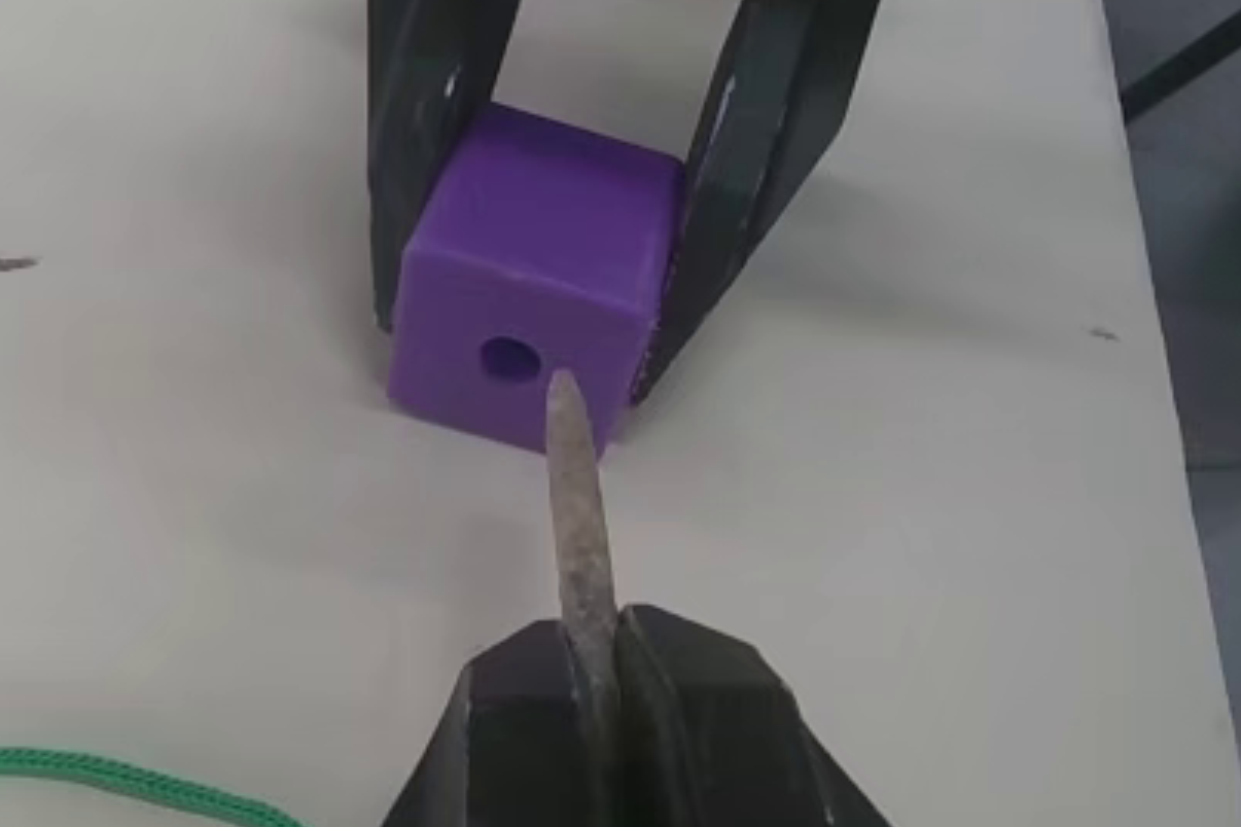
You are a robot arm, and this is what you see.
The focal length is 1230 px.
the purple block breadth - 1.2 inches
